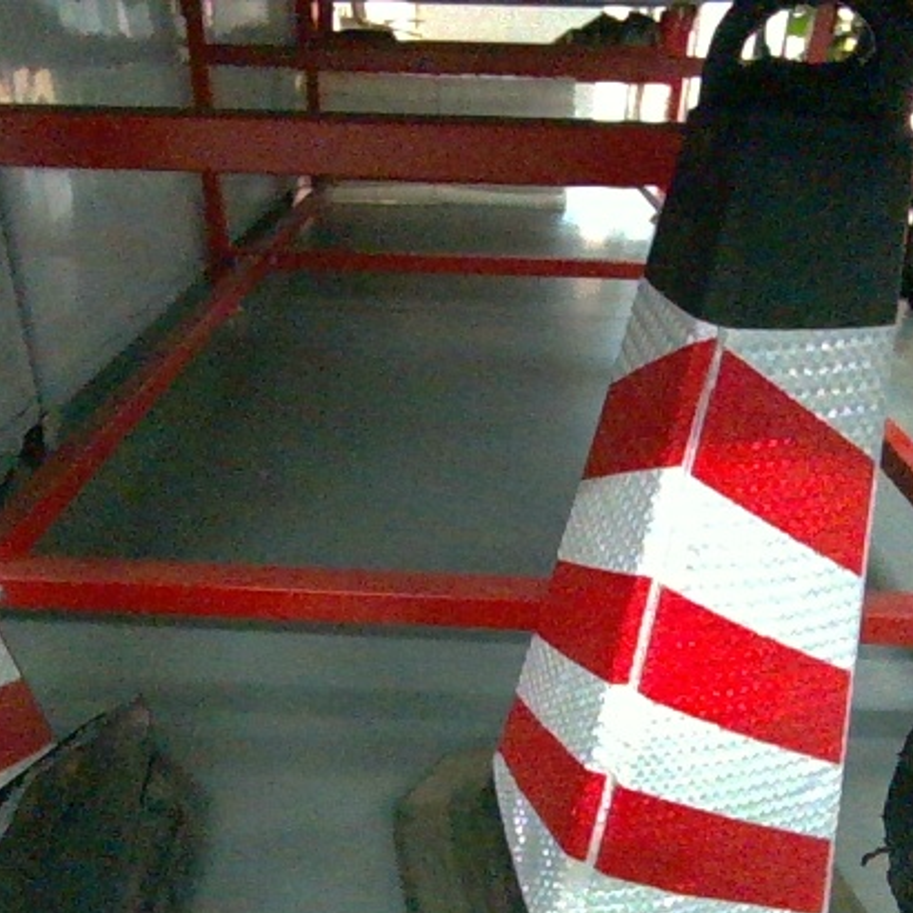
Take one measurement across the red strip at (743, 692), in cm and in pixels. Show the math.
True size ≈ 5.8 cm
Edge pixels: (728, 726), (768, 639)
Apparent size = √((768 − 728)² + (726 − 639)²) = 96 px
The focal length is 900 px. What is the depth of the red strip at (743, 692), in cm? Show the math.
Distance from the camera = focal length × true size / apparent size = 900 × 5.8 / 96 = 54.4 cm
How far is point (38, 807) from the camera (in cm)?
7.9
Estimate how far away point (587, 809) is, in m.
0.551
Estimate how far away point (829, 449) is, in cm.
46.1
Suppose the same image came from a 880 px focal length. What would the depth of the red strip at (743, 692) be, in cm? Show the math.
Distance from the camera = focal length × true size / apparent size = 880 × 5.8 / 96 = 53.2 cm
